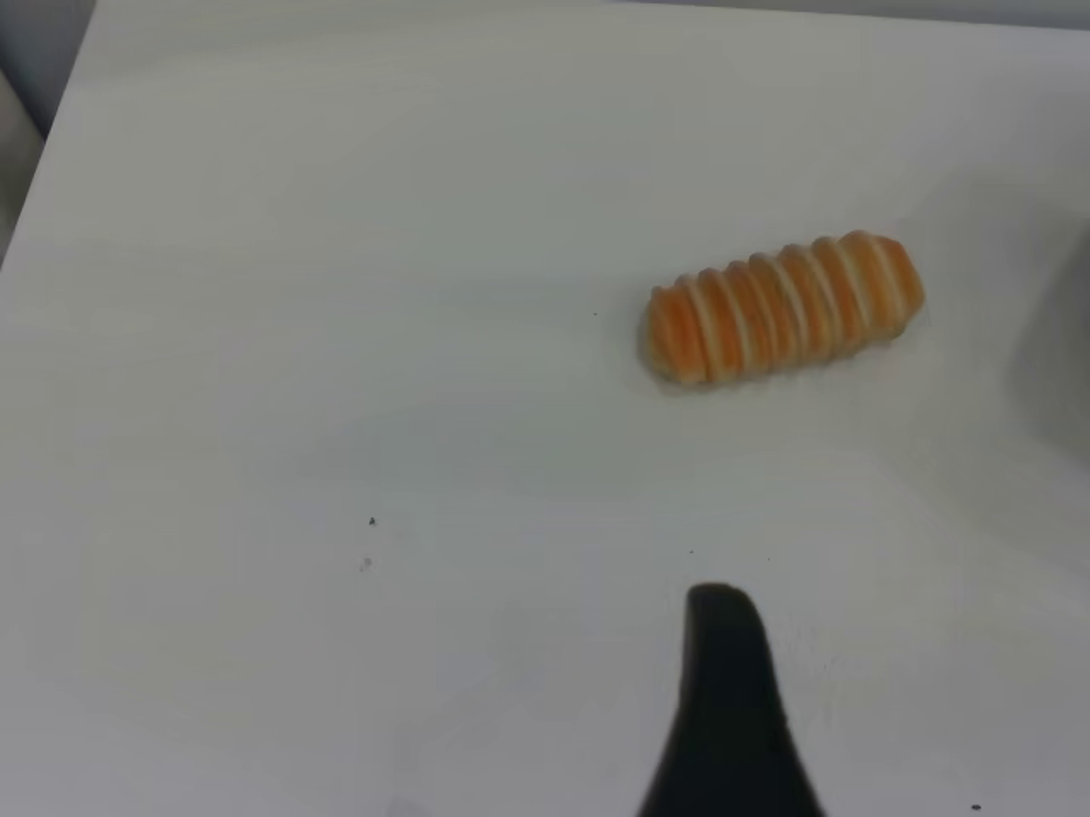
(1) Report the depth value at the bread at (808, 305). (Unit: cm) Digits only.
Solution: 52.2
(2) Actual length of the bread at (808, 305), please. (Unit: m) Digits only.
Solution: 0.146
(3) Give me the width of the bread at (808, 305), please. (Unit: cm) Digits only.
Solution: 5.9
